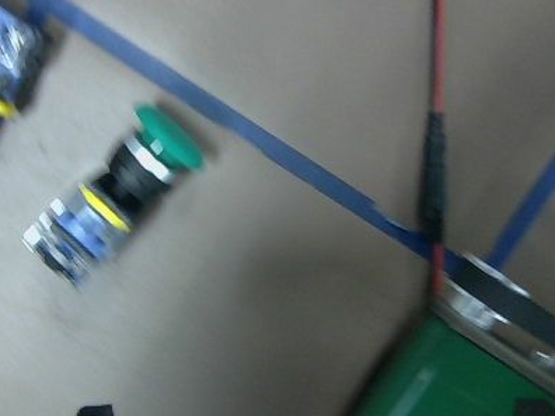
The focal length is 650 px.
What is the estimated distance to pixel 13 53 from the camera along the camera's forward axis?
0.27 m

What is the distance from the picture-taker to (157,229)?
30.2cm

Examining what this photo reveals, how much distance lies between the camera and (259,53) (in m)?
0.29

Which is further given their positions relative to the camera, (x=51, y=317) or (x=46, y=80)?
(x=51, y=317)

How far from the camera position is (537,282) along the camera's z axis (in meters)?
0.31

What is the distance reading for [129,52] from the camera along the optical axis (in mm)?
287

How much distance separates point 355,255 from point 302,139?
2.38 inches

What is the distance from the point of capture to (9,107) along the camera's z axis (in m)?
0.28

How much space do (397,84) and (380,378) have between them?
141mm

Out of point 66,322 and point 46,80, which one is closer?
point 46,80

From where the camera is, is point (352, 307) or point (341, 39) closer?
point (341, 39)

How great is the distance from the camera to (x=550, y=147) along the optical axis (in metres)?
0.30

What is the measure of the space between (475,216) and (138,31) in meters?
0.18

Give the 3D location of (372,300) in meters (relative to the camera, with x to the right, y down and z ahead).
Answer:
(0.045, 0.044, 0.312)

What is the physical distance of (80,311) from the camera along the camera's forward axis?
30.9 cm

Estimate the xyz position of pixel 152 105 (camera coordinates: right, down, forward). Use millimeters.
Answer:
(-57, -46, 291)

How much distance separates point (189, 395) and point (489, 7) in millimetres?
228

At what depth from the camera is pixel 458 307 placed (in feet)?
1.00

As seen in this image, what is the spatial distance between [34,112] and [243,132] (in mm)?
95

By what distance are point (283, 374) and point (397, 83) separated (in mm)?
148

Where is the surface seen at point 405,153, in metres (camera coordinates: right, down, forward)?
(0.059, -0.025, 0.299)
